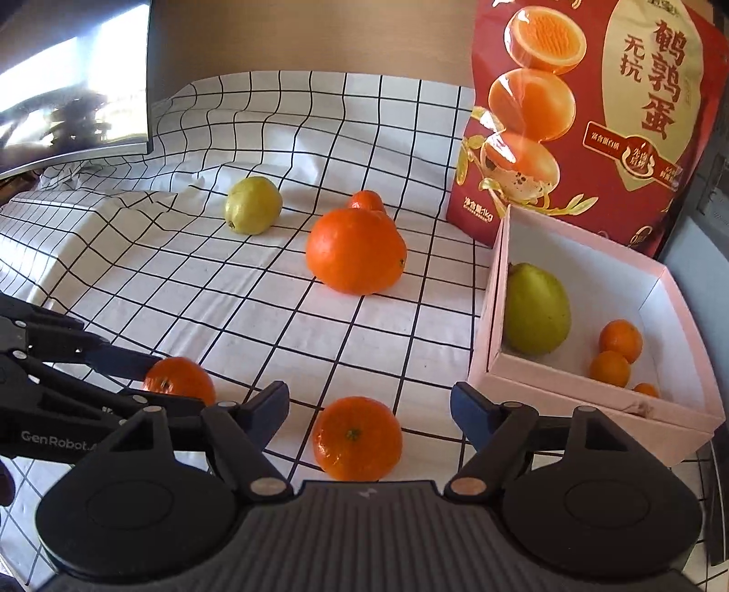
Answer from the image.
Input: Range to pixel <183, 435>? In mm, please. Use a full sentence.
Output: Looking through the camera, pixel <183, 435> is about 76 mm away.
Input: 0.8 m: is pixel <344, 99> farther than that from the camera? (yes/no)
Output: no
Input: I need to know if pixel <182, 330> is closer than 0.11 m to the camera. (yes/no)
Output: no
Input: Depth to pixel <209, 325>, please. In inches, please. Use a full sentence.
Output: In camera coordinates, pixel <209, 325> has a depth of 9.9 in.
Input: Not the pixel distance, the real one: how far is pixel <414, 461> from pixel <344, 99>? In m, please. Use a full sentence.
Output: The estimated distance from pixel <344, 99> to pixel <414, 461> is 0.402 m.
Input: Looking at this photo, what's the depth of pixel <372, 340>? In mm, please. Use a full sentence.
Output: The estimated depth of pixel <372, 340> from the camera is 252 mm.
